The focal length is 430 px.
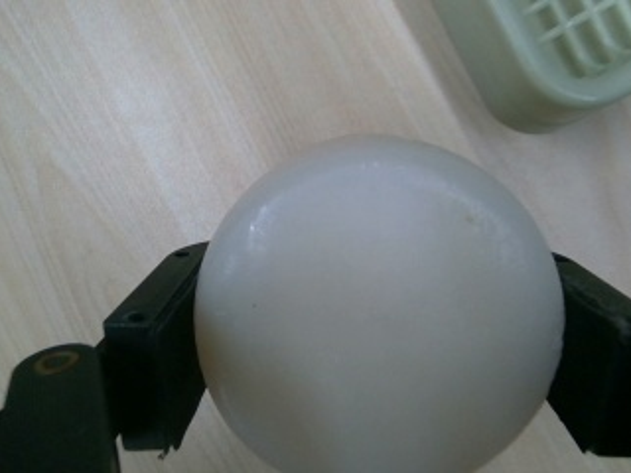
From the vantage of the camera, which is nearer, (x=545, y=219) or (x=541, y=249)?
(x=541, y=249)

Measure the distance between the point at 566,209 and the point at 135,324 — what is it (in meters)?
0.14

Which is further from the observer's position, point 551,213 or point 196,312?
point 551,213

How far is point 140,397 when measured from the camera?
0.225 ft

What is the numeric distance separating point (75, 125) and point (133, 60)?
0.03 metres

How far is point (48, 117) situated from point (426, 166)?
6.08 inches

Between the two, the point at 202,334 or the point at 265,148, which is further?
the point at 265,148

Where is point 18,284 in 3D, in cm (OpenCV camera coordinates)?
(-11.6, 1.9, 16.7)

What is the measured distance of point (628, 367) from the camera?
0.213ft

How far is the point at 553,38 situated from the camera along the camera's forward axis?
136 mm

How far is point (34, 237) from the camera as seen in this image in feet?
0.54

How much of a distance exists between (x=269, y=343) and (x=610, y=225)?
0.451ft

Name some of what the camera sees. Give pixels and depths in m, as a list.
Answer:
- white ball (377, 304): 0.069 m
- tray (582, 48): 0.134 m

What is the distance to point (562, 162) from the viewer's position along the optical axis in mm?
149

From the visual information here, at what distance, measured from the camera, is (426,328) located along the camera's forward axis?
0.228 feet

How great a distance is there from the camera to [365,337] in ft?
0.23

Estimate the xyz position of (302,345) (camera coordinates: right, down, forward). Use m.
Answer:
(-0.002, 0.018, 0.071)

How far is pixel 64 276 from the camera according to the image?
0.17 meters
